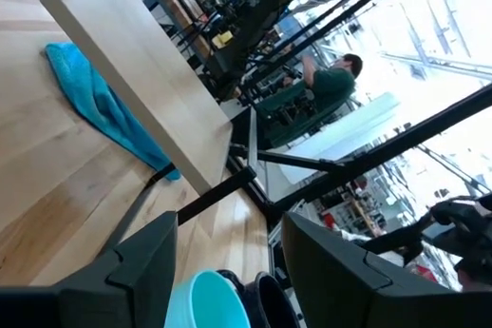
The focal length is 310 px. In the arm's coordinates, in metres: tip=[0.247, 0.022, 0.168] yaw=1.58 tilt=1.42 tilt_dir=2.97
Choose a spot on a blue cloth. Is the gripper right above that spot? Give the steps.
Blue cloth: pixel (96, 103)
Where the gripper would land: below the image
Offset right in the image ~ -0.044 m
Offset up in the image ~ 0.337 m
Image right, in the arm's axes = (cos(yaw), sin(yaw)) = (cos(1.58), sin(1.58)) = (-0.009, 1.000)
Image up, in the arm's axes = (-sin(yaw), cos(yaw)) = (-1.000, -0.009)
Move = offset right * image right + offset up * image up = -0.044 * (-0.009, 1.000) + 0.337 * (-1.000, -0.009) = (-0.337, -0.047) m
Target = tip + move = (0.247, 0.022) + (-0.337, -0.047) = (-0.090, -0.025) m
Distance to move = sqrt((-0.337)**2 + (-0.047)**2) = 0.340 m
Lined up (within 0.02 m)? 0.340 >= 0.02, so no
